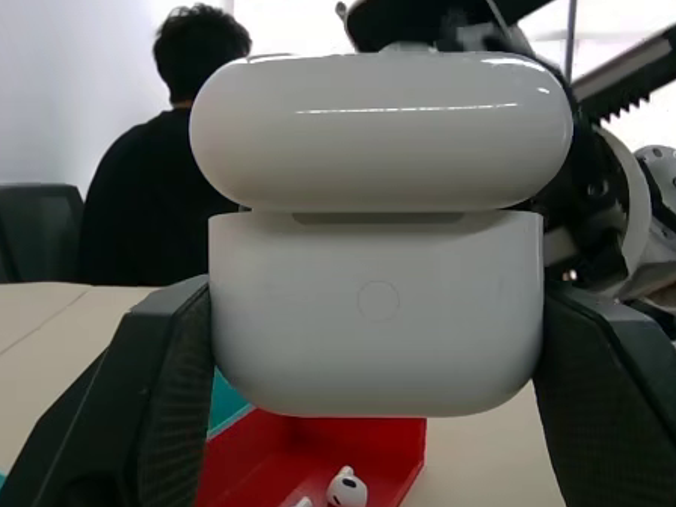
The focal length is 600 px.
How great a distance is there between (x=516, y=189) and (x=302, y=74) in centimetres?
3.2

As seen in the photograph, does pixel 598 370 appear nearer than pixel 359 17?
Yes

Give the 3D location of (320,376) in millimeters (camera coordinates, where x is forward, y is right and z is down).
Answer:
(87, -3, 18)

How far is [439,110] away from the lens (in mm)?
76

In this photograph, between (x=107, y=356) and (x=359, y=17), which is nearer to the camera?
(x=107, y=356)

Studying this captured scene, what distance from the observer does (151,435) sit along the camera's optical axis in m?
0.064

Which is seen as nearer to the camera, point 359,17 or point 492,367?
point 492,367

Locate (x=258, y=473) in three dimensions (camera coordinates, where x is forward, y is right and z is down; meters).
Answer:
(0.299, -0.040, 0.112)

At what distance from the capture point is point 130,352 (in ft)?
0.237

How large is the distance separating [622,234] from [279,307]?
143mm

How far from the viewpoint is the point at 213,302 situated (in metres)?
0.091

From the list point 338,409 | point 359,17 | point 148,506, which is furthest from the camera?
point 359,17

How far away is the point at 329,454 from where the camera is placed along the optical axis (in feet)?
1.049

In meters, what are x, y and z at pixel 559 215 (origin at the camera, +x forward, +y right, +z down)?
(0.178, 0.066, -0.011)

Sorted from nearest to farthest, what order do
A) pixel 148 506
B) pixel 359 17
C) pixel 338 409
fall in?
1. pixel 148 506
2. pixel 338 409
3. pixel 359 17

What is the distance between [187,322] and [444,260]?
0.037 meters

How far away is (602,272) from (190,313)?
0.451 feet

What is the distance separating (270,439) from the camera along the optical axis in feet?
1.041

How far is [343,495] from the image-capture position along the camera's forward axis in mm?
268

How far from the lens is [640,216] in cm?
19.7

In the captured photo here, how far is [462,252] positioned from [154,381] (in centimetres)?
4.5

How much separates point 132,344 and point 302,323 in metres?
0.024

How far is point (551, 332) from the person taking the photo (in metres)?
0.089
